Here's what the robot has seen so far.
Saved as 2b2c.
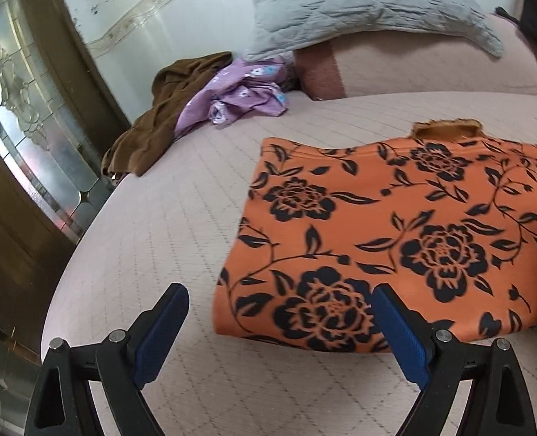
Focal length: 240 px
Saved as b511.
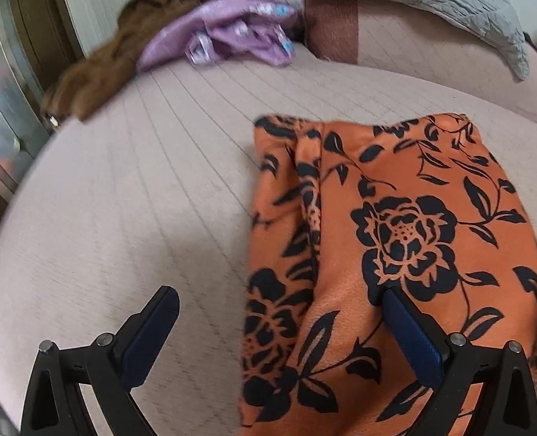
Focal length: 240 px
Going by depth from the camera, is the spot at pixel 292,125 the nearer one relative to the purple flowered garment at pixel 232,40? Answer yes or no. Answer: yes
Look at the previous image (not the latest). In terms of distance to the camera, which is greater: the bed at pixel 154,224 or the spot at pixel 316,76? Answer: spot at pixel 316,76
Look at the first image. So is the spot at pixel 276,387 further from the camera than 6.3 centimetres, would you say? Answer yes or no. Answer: yes
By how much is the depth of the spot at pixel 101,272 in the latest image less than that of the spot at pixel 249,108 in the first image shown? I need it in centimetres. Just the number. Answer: 31.0
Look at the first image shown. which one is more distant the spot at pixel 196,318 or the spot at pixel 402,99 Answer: spot at pixel 402,99
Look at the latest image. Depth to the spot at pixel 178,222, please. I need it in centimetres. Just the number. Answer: 19.4
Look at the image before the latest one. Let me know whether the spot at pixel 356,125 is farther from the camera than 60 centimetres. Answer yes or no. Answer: no
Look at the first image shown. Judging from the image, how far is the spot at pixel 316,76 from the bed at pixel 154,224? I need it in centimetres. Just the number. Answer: 48.2
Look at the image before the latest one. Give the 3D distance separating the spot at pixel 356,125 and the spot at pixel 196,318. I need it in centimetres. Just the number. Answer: 36.8
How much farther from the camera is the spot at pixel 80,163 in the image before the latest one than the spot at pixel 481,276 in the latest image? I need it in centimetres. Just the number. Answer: 64.3
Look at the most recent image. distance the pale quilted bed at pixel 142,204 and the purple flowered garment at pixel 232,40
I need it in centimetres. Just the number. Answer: 29.4
